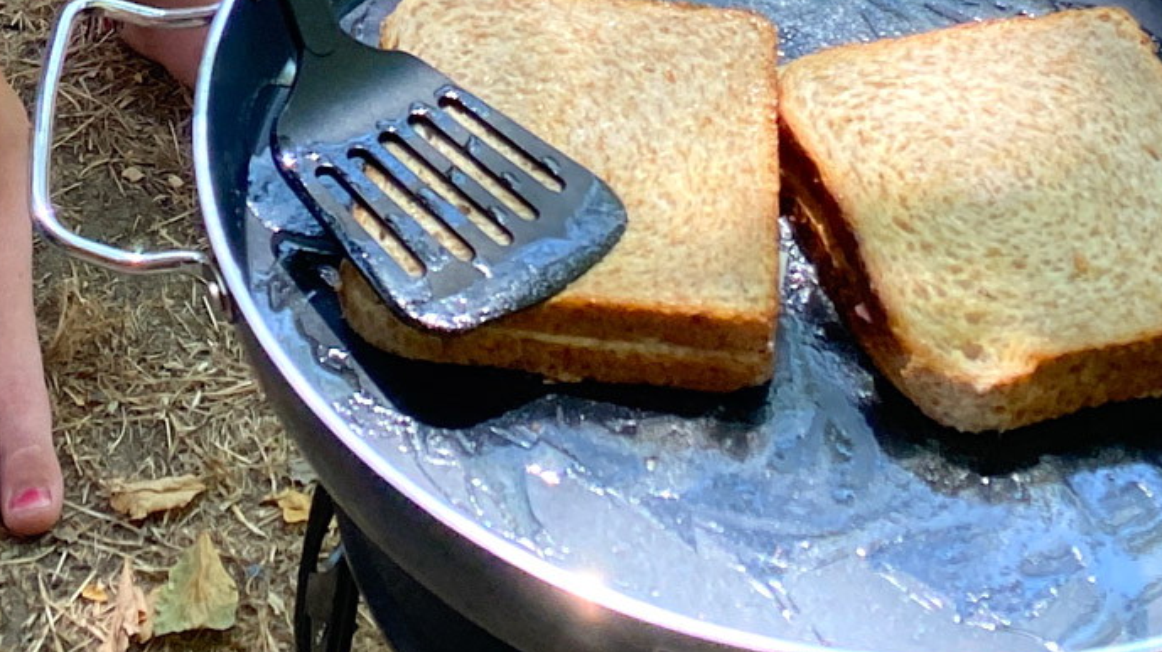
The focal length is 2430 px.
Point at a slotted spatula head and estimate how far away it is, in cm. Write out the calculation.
Location: (439, 189)
Opposite edges: (287, 96), (577, 277)
Size in the image = sqrt((577 - 287)**2 + (277 - 96)**2) = 342 px
True size ~ 9.5 cm
Depth = focal length * true size / size in the image = 2430 * 9.5 / 342 = 67.5 cm
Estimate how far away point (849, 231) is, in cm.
70.5
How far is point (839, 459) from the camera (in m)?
0.663
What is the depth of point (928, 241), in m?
0.703
